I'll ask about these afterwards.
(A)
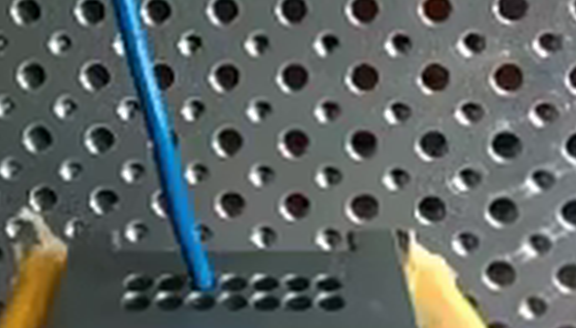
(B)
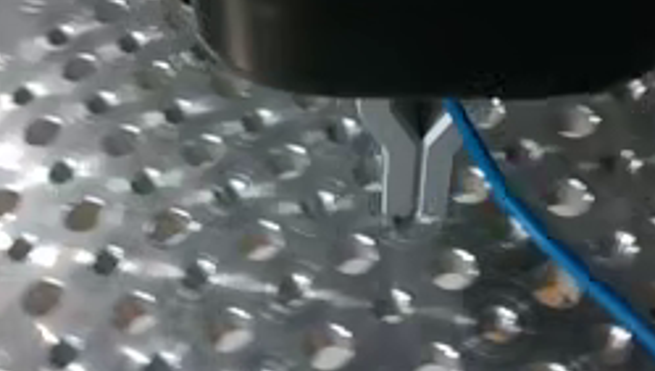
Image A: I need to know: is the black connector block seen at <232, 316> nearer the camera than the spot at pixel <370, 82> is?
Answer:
yep
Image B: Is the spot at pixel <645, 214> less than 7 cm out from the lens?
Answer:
nope
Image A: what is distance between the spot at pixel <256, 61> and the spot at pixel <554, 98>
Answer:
8.5 cm
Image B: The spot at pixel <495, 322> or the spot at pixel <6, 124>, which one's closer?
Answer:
the spot at pixel <495, 322>
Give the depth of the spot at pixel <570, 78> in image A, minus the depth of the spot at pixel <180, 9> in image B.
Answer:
8.0 cm
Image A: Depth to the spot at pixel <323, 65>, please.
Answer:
29.2 cm
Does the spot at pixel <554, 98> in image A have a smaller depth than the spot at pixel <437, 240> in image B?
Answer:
nope
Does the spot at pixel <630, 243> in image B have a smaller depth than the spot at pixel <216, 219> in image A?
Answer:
yep
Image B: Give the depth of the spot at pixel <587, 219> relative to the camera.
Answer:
15.9 cm
